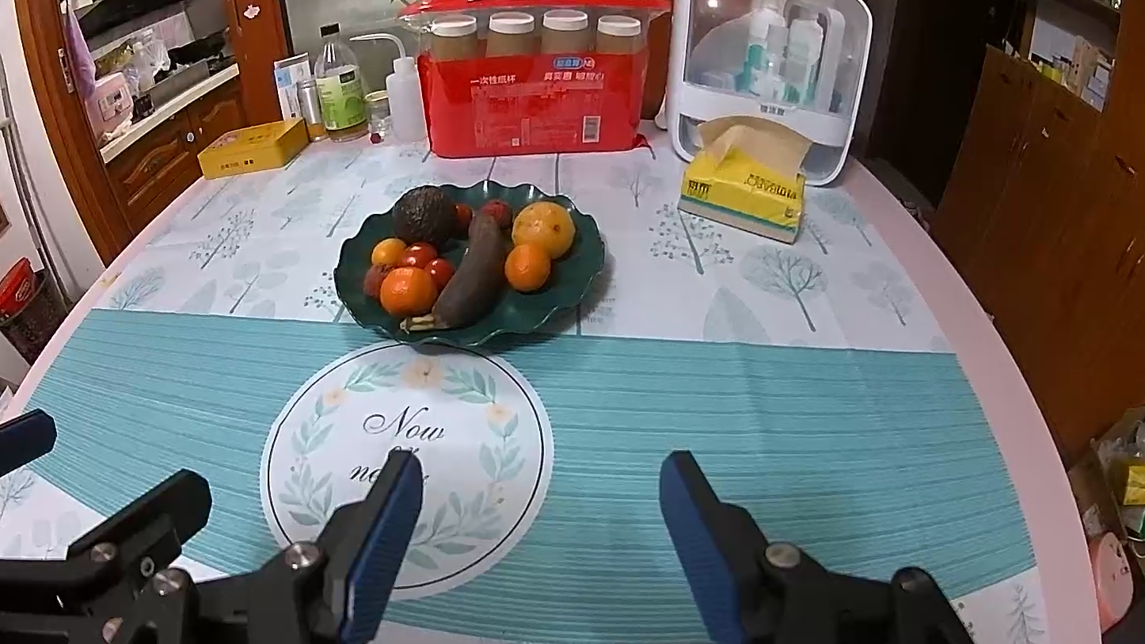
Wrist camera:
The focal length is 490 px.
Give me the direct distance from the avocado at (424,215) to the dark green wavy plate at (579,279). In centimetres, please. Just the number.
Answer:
14.7
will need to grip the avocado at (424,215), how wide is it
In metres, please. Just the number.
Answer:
0.057
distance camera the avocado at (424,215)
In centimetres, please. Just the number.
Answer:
40.9
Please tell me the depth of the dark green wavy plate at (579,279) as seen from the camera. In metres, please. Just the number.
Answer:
0.395
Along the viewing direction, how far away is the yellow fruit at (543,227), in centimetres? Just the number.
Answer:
40.2
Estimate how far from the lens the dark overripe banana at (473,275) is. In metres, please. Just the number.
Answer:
0.377
